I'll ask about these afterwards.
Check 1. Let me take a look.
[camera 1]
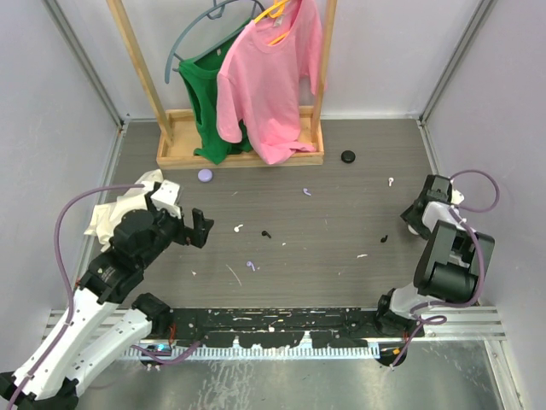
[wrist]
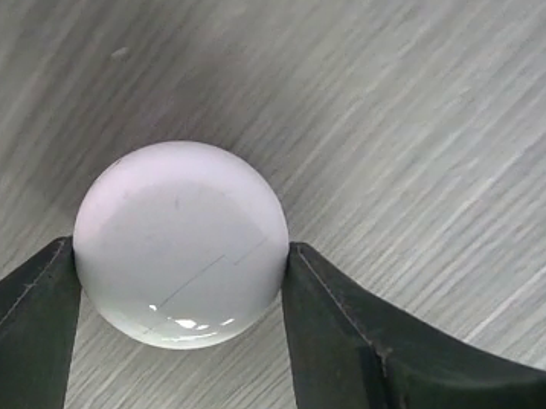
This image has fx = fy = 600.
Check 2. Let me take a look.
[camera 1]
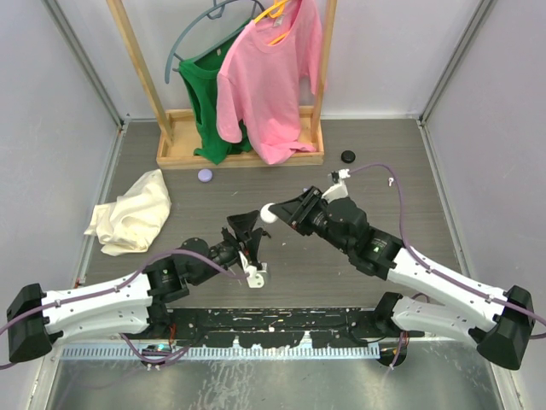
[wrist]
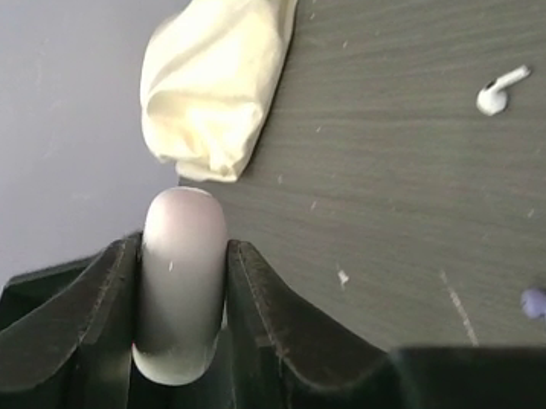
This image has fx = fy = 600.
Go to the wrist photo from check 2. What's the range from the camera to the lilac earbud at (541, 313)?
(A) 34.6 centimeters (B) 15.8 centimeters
(A)
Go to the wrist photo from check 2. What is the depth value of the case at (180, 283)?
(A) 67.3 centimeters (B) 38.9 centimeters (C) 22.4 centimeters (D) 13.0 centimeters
(D)
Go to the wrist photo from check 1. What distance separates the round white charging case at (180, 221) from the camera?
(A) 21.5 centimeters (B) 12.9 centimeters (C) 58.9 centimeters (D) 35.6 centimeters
(B)
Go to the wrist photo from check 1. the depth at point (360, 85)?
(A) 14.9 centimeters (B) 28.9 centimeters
(A)
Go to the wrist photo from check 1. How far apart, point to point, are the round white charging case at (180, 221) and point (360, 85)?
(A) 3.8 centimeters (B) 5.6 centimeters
(B)
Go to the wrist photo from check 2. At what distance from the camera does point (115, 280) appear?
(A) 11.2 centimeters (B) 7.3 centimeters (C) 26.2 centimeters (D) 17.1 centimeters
(A)
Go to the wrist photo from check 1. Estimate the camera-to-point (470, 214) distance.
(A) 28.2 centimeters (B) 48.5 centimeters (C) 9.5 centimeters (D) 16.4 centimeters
(D)
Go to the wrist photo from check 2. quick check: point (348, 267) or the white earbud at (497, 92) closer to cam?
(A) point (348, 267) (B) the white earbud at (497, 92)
(B)
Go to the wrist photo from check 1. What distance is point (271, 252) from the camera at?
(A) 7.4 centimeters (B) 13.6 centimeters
(B)
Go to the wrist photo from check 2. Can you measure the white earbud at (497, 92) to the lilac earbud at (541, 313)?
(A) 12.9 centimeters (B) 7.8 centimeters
(A)
